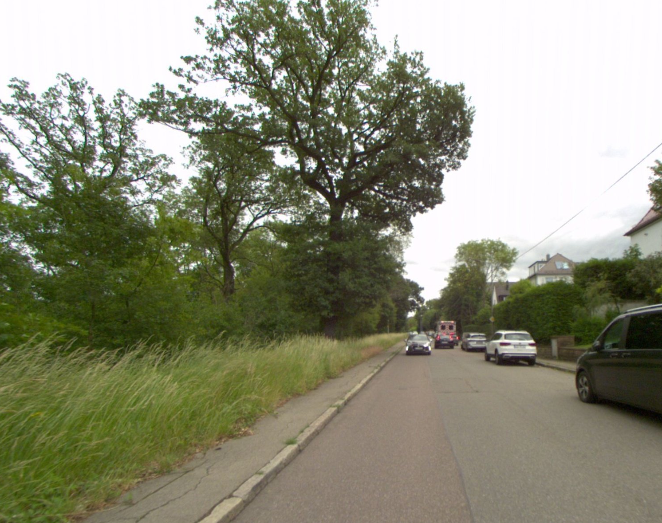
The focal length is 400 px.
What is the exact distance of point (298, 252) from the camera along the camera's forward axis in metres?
25.2

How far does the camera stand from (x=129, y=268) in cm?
1358

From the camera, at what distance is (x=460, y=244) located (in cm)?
6081

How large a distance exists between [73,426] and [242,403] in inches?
105

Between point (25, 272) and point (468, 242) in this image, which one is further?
point (468, 242)

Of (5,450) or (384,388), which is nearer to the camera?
(5,450)

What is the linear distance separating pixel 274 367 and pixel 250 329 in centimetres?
804

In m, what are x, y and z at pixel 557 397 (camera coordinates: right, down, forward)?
(5.51, 3.21, 8.58)

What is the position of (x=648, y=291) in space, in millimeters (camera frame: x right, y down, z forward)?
(14842, 1128, 16372)

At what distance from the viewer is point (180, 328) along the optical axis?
11945 mm

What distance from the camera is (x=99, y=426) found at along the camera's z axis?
458 centimetres

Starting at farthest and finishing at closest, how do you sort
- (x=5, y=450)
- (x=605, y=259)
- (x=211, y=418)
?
(x=605, y=259) > (x=211, y=418) > (x=5, y=450)

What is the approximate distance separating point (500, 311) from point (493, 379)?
2078cm

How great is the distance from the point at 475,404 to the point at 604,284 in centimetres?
1227

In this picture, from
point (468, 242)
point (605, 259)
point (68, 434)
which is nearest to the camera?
point (68, 434)

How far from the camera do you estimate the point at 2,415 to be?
392cm

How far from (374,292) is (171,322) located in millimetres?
13392

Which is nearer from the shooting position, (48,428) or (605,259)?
(48,428)

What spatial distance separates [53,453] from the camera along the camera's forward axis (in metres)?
4.10

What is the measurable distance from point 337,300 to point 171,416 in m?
18.4

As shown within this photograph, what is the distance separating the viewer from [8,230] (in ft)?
32.5

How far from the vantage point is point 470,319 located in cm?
5631

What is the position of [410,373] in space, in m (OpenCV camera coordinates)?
(3.21, 4.38, 15.32)
